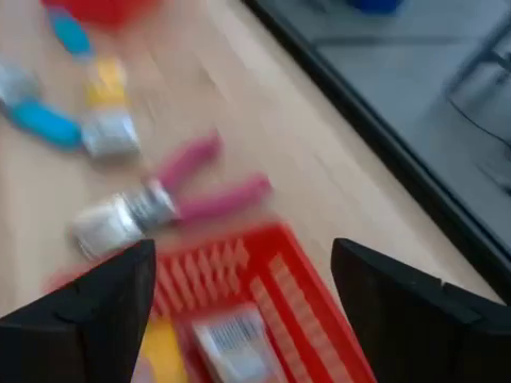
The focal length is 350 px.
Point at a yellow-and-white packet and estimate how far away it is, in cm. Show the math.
Location: (230, 343)
Endpoints: (206, 363), (268, 341)
Span in the image = √((268 - 206)² + (363 - 341)²) = 66 px
True span ≈ 3.3 cm
Distance = focal length · true span / span in the image = 350 · 3.3 / 66 = 17.5 cm
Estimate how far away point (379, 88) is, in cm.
199.6
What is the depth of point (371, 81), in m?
2.029
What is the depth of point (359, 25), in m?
2.491
